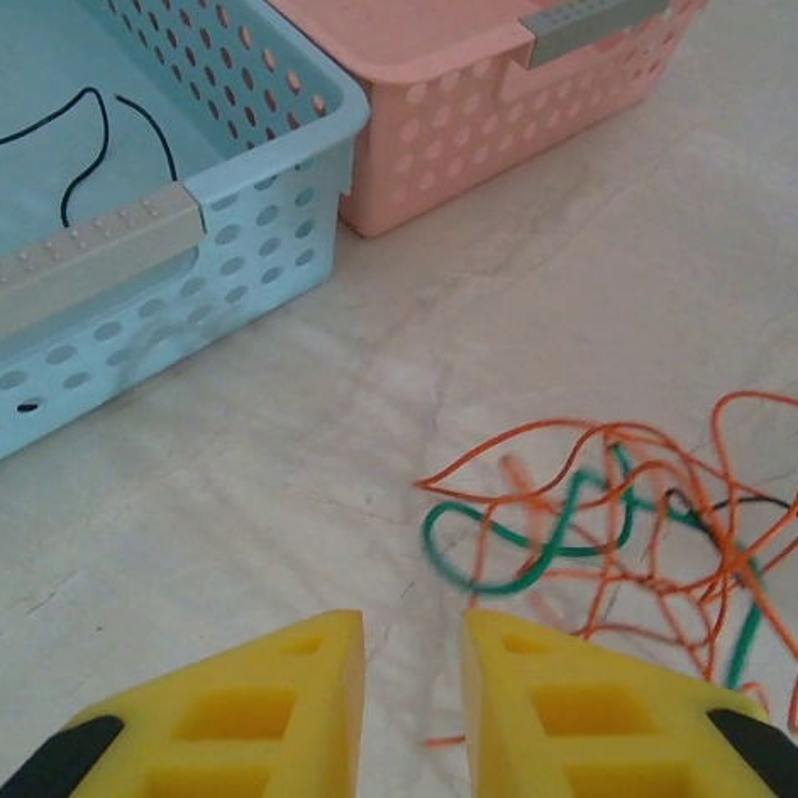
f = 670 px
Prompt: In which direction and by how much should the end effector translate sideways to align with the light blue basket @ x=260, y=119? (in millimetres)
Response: 56 millimetres left

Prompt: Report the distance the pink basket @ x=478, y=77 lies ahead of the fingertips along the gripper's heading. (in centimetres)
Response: Approximately 19.0 centimetres

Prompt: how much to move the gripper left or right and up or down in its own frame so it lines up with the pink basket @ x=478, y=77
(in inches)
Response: 1.0 inches right; 2.8 inches up

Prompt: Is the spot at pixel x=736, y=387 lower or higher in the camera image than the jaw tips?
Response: Higher

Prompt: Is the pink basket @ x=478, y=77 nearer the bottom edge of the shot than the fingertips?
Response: No

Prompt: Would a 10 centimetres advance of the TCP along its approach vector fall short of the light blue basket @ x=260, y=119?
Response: Yes

